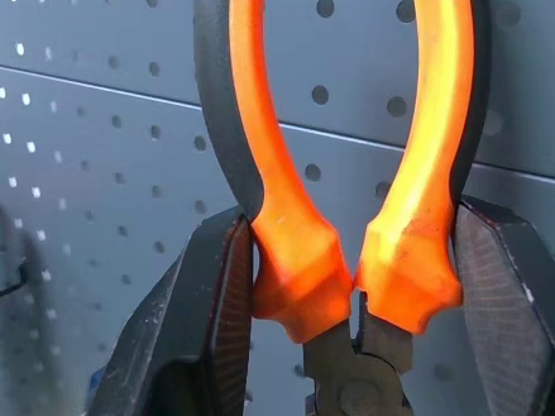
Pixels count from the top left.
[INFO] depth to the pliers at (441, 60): 8.2 centimetres
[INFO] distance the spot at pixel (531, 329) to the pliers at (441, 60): 4.5 centimetres
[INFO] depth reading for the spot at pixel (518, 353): 6.8 centimetres
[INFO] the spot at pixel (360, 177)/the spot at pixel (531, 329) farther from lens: the spot at pixel (360, 177)
